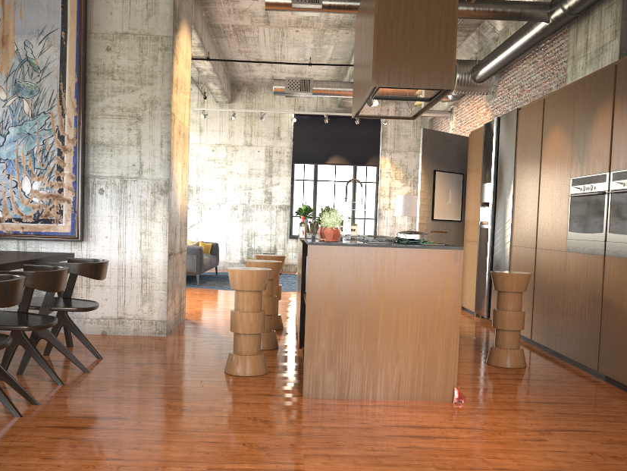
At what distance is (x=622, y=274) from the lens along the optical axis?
20.1ft

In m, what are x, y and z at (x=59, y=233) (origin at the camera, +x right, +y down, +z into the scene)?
(-2.96, -0.02, 7.79)

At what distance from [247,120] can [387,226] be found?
16.2 feet

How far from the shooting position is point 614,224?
20.7ft

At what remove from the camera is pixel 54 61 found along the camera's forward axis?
7.76 meters

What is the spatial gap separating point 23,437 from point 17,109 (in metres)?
4.78

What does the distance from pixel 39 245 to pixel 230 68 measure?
1048 centimetres

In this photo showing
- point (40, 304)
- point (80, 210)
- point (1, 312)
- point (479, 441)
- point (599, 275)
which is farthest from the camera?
point (80, 210)

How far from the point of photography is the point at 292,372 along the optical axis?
6.26 meters

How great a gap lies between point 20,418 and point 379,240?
3.33 metres

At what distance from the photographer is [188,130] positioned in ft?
30.4

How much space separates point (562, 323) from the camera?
7342 millimetres

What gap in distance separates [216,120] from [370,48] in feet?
45.5

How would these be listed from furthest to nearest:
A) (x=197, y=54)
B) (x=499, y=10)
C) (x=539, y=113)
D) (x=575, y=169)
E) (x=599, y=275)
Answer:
(x=197, y=54) → (x=499, y=10) → (x=539, y=113) → (x=575, y=169) → (x=599, y=275)

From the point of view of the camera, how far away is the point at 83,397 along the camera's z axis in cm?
512

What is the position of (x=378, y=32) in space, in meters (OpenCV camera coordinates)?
(0.51, -1.60, 5.40)

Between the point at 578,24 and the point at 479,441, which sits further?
the point at 578,24

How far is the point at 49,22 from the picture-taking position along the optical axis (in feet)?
25.4

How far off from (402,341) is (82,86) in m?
4.81

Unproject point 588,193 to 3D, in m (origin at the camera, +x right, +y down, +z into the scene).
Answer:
(2.78, -0.43, 6.88)

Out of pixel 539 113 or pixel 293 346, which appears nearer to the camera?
pixel 293 346

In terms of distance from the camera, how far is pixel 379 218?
756 inches

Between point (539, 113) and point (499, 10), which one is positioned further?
point (499, 10)
